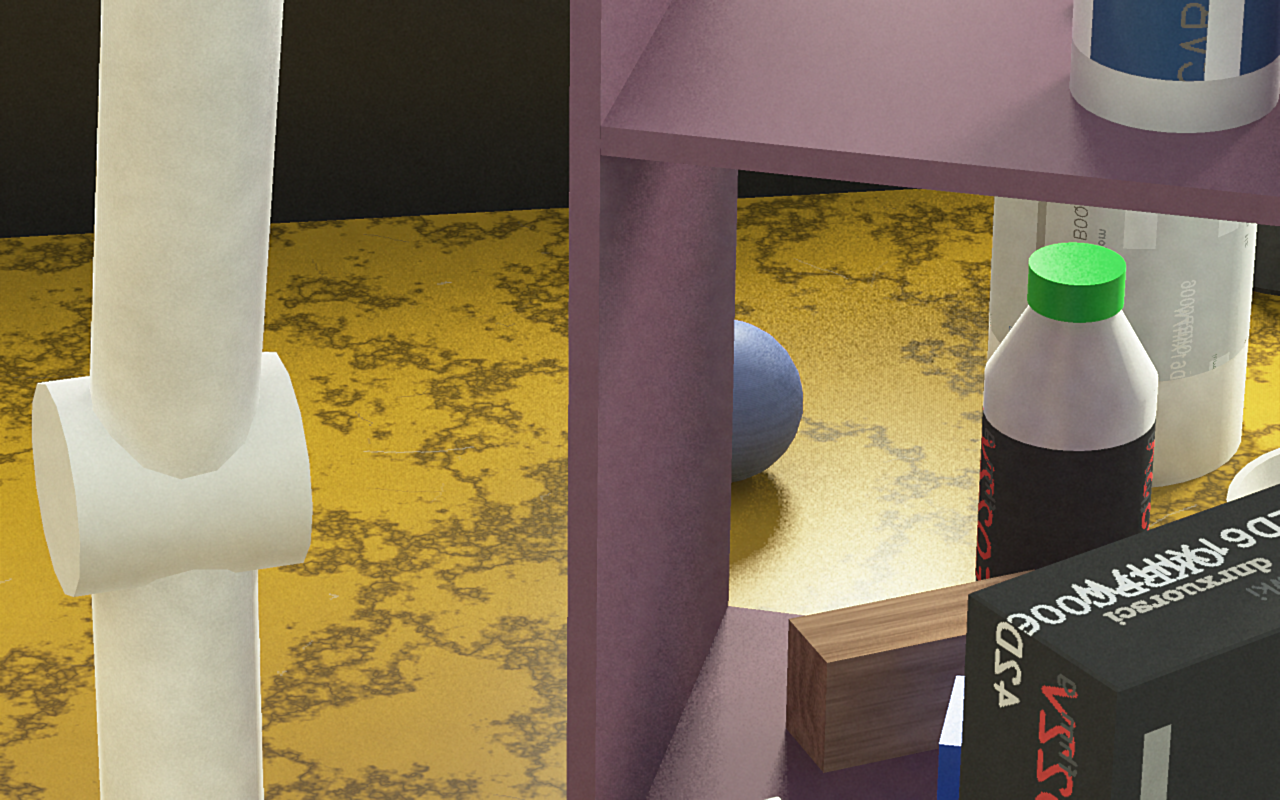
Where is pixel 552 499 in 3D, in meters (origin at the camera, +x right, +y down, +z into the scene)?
(-0.029, 0.033, 1.736)

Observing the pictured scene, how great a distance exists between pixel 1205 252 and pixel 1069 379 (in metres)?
0.13

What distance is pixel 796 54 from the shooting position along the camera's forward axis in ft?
4.67

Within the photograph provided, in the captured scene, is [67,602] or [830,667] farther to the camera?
[67,602]

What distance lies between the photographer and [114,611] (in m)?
1.38

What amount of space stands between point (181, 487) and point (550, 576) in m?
0.35

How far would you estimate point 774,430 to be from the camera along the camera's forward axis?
1.72 meters

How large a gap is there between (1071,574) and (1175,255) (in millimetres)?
437

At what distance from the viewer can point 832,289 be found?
6.163 ft

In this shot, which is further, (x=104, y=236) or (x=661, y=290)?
(x=661, y=290)

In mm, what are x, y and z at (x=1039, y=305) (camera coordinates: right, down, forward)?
(123, -29, 1607)

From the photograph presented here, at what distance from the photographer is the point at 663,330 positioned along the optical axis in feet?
4.92

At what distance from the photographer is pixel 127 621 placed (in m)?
1.38

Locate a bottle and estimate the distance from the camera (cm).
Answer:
[1065, 419], 160.5 cm

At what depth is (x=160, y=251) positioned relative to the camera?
51.10 inches

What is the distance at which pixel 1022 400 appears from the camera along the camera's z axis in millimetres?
1609

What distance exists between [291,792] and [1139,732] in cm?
39.5
